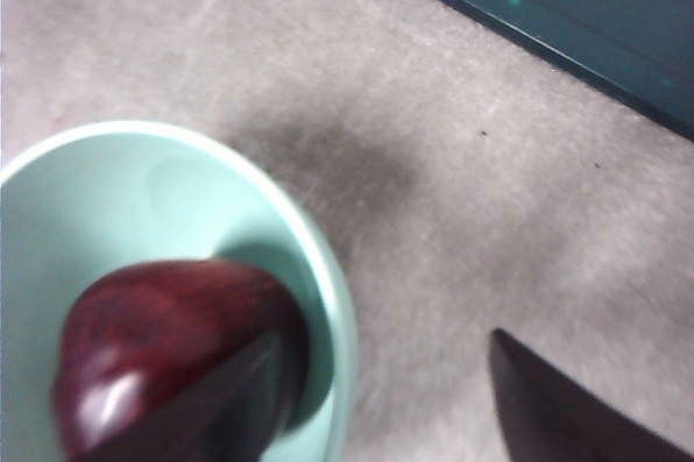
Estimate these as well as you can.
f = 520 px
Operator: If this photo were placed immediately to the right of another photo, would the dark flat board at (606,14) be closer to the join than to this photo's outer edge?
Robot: no
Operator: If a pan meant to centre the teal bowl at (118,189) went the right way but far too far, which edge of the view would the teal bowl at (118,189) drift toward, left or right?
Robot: right
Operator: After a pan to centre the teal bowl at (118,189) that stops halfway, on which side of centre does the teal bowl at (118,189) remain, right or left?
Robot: left
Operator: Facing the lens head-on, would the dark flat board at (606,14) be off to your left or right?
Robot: left
